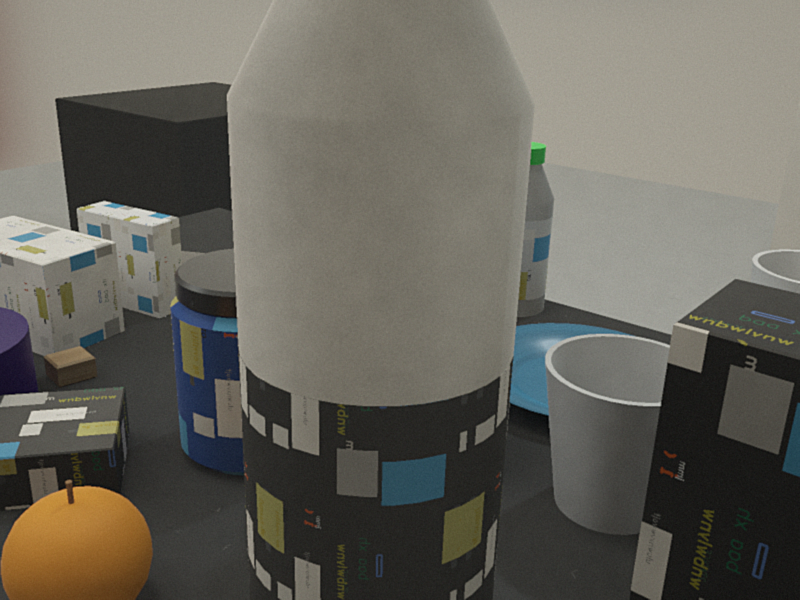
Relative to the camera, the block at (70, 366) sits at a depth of 0.561 meters.
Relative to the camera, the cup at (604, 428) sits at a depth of 0.402 meters.
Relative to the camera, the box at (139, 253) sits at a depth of 0.663 meters.
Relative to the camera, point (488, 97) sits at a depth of 0.213 meters.
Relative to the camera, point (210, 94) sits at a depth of 2.752 meters.
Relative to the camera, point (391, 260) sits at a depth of 0.216 meters.
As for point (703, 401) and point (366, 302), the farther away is point (703, 401).
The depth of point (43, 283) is 0.578 meters.
